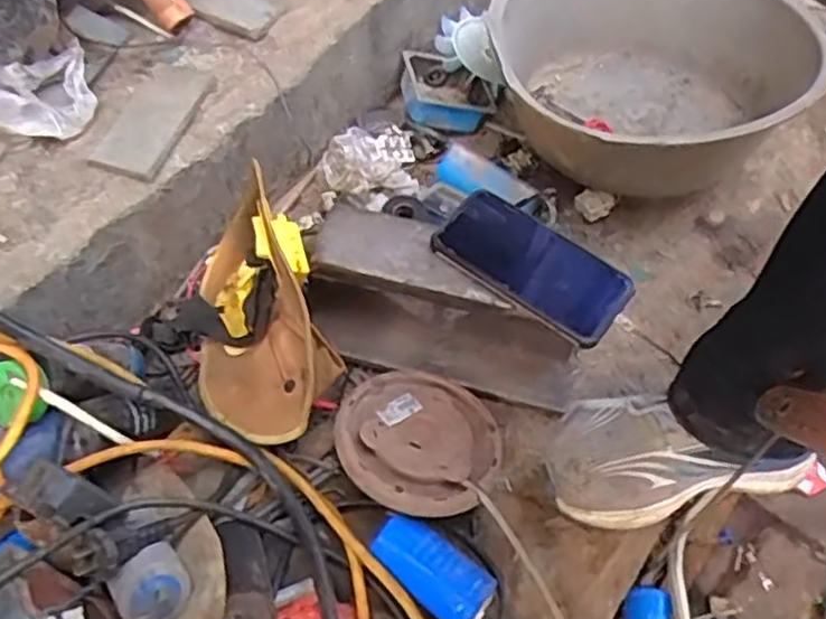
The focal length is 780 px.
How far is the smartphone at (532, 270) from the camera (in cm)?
67.1
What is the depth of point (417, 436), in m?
0.673
